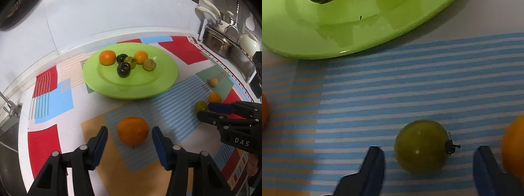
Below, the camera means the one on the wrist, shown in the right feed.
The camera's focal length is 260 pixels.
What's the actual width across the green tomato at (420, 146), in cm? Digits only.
2.9
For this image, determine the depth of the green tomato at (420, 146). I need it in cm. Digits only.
11.9
